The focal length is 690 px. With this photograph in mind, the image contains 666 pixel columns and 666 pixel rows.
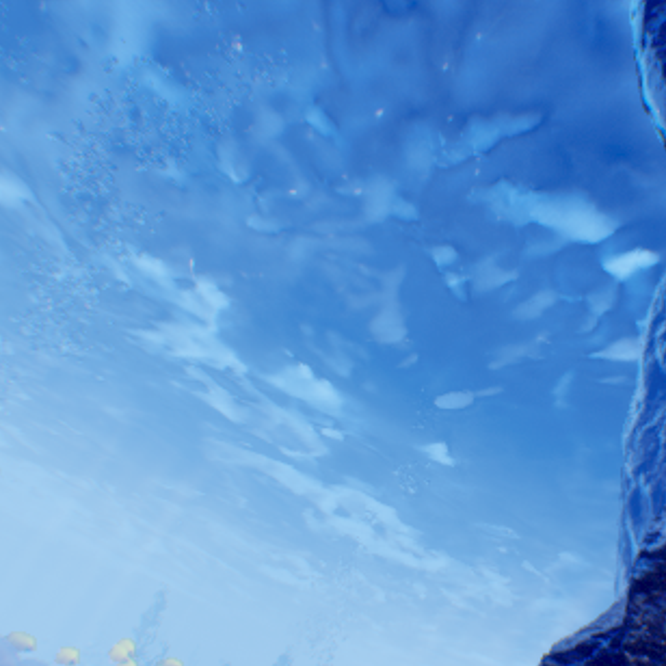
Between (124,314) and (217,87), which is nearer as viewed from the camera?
(217,87)

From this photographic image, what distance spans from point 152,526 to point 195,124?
1506 inches

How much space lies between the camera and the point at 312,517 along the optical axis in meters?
31.3

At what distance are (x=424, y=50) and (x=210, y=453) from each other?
72.2 ft

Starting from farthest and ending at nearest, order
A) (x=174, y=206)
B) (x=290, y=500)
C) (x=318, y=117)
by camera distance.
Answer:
(x=290, y=500)
(x=174, y=206)
(x=318, y=117)

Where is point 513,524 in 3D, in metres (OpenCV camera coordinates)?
(6.21, 6.57, 22.44)

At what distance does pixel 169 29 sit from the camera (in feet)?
40.9

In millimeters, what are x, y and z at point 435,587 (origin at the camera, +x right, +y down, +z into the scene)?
(5103, 12615, 32698)

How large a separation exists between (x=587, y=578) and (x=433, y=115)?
19.3m

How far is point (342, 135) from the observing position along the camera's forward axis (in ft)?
40.6

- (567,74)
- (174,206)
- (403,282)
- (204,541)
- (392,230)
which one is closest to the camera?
(567,74)

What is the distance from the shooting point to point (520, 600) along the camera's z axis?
2901 centimetres

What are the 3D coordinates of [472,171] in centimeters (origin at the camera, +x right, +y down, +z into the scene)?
(237, -260, 1160)

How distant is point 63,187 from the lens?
1780 centimetres

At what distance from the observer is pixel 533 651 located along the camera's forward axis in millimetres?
35823

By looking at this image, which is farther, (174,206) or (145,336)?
(145,336)

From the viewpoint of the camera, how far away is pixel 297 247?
610 inches

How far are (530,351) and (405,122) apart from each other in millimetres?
5674

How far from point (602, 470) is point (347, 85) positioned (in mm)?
11471

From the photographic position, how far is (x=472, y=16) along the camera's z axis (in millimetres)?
9610

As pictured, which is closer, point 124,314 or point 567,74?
point 567,74

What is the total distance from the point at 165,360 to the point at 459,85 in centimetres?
1544

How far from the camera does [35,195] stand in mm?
18677
